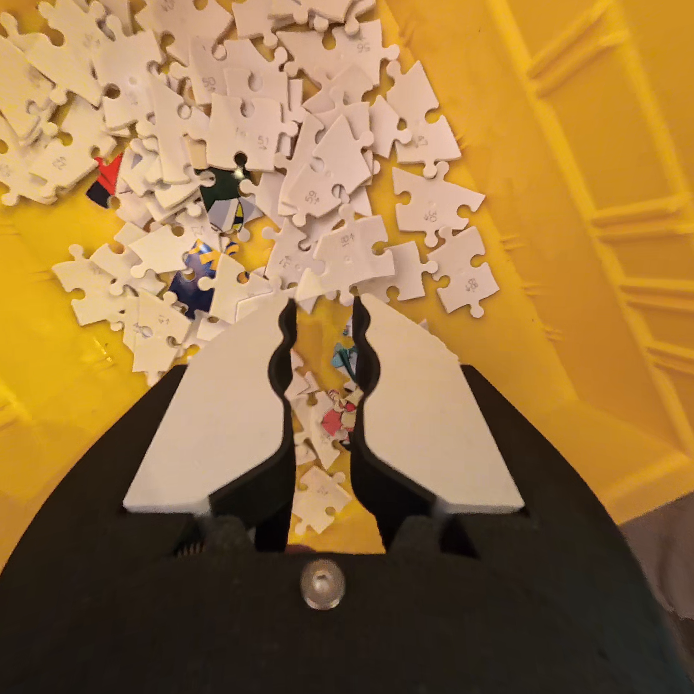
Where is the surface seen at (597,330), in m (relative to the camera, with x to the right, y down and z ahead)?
(0.092, -0.007, 0.142)

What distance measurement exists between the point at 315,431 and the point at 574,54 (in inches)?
6.26

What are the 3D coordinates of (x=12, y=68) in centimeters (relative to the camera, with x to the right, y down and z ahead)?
(-13.2, -11.0, 13.0)

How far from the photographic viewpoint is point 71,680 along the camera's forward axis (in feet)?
0.135

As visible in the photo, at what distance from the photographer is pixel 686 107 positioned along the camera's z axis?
0.078m

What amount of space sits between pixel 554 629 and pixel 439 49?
16.1 centimetres

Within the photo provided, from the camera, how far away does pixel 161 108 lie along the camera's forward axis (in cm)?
13.6

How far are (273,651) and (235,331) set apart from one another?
0.076 metres

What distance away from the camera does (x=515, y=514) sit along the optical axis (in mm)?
65

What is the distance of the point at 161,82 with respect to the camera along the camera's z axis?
134mm

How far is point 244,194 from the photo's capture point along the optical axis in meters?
0.148

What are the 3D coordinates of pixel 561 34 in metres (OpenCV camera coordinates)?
(0.052, -0.077, 0.090)

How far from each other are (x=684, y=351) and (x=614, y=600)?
0.302ft

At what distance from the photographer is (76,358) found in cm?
15.0

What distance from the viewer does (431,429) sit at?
0.078 meters

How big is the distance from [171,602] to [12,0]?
0.209 metres

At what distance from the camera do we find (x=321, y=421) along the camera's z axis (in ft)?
0.578

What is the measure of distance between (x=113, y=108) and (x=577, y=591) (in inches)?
7.72
